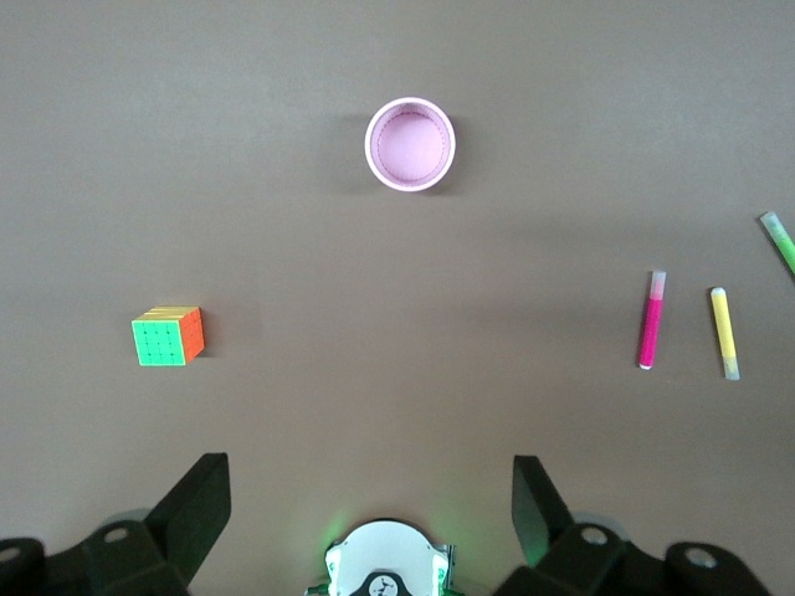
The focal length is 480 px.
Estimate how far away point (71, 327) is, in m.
0.65
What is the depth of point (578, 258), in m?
0.60
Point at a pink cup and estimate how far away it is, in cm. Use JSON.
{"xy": [410, 139], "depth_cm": 55.4}
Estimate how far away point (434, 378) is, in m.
0.66
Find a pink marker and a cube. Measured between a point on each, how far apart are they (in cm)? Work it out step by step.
Pink marker: pixel (658, 276), depth: about 60.2 cm
Cube: pixel (167, 334), depth: about 58.5 cm
Offset across the image: about 61.4 cm
Depth offset = 60.2 - 58.5 = 1.7 cm
Distance = sqrt(offset across the image^2 + depth offset^2) = sqrt(61.4^2 + 1.7^2) = 61.4 cm
